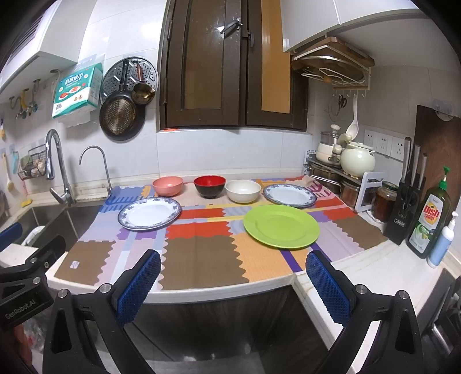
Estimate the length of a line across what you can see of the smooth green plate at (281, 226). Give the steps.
Physical size ≈ 21.4 cm
Opposite edges: (242, 218), (319, 235)
Size in the image = √((319 - 242)² + (235 - 218)²) = 79 px
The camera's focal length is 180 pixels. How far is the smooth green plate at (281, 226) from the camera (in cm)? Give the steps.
Distance = focal length · physical size / size in the image = 180 · 21.4 / 79 = 48.8 cm
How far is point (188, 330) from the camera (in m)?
0.379
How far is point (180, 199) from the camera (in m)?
0.632
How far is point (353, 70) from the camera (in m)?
0.417
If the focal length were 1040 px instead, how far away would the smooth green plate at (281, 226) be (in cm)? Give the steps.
Distance = focal length · physical size / size in the image = 1040 · 21.4 / 79 = 281.7 cm
